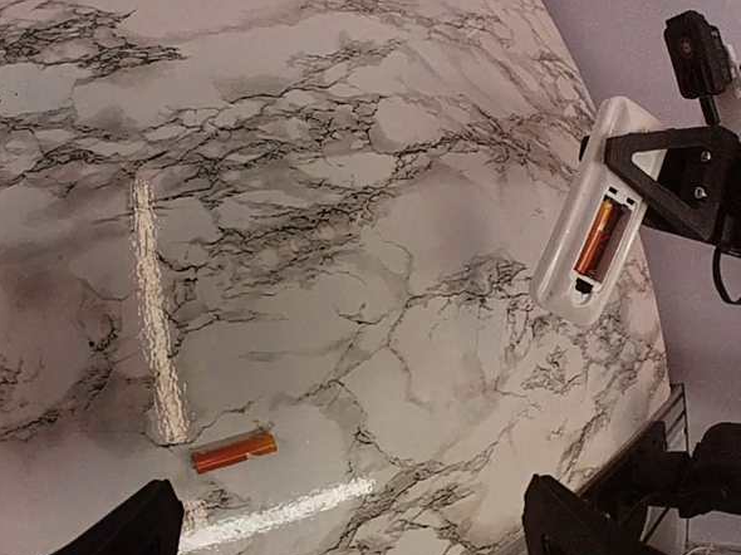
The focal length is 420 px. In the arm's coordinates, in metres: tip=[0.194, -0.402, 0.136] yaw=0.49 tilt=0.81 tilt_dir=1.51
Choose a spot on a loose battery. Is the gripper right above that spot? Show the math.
Loose battery: pixel (234, 452)
Going straight down, the gripper lands at: (236, 450)
Offset right in the picture: about -0.002 m
Offset up in the picture: about -0.001 m
Picture right, in the arm's axes = (cos(yaw), sin(yaw)) = (cos(0.49), sin(0.49)) = (0.882, 0.471)
Picture up, in the arm's axes = (-sin(yaw), cos(yaw)) = (-0.471, 0.882)
Move = offset right * picture right + offset up * picture up = -0.002 * (0.882, 0.471) + (-0.001) * (-0.471, 0.882) = (-0.001, -0.002) m
Target = tip + move = (0.194, -0.402) + (-0.001, -0.002) = (0.193, -0.404) m
Length of the move = sqrt((-0.001)^2 + (-0.002)^2) = 0.002 m
Lined up (within 0.02 m)? 0.002 < 0.02, so yes
